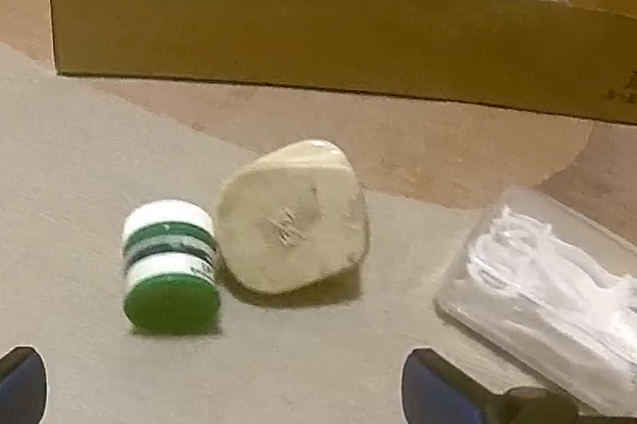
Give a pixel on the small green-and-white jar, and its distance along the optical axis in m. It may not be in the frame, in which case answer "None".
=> (169, 266), 0.203 m
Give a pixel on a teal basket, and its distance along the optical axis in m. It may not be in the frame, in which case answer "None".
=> None
